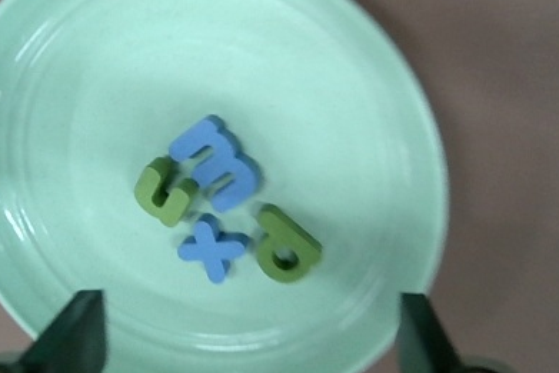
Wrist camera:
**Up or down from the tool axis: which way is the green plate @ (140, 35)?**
Up.

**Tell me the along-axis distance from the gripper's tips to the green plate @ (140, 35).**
6.4 cm.

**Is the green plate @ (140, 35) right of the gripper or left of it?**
Left.

